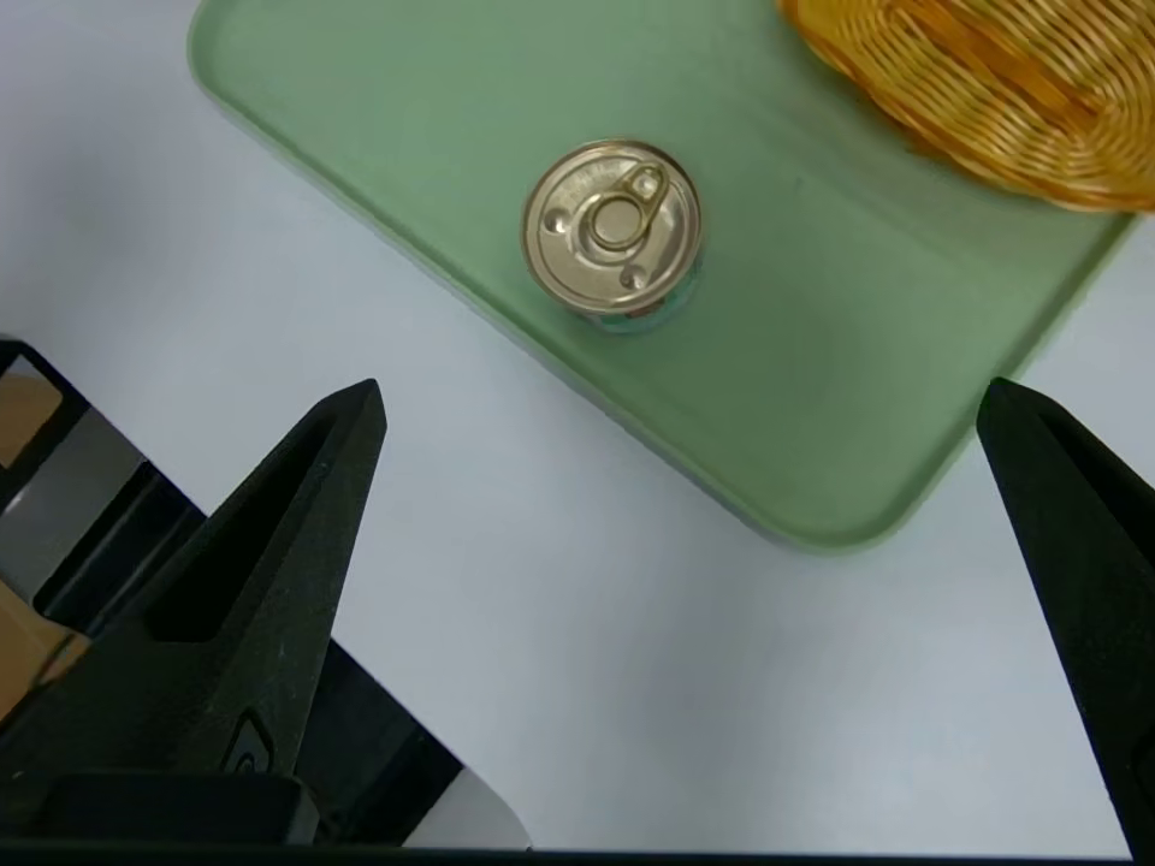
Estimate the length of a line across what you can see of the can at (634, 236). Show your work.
Physical size ≈ 6.4 cm
Edge pixels: (522, 236), (700, 236)
Size in the image = 700 - 522 = 178 px
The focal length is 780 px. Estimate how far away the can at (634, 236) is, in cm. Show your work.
Distance = focal length × physical size / size in the image = 780 × 6.4 / 178 = 28.0 cm
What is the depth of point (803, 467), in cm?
29.1
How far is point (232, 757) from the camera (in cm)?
7.1
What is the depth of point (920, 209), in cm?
29.6
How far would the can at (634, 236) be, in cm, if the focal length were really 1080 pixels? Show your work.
Distance = focal length × physical size / size in the image = 1080 × 6.4 / 178 = 38.8 cm
